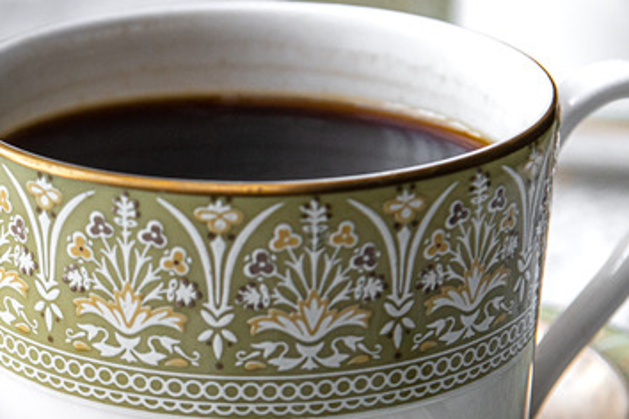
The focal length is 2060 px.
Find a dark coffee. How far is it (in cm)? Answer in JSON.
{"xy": [240, 139], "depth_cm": 28.0}
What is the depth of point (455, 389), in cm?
24.3
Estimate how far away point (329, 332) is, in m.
0.233
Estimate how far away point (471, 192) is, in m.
0.231
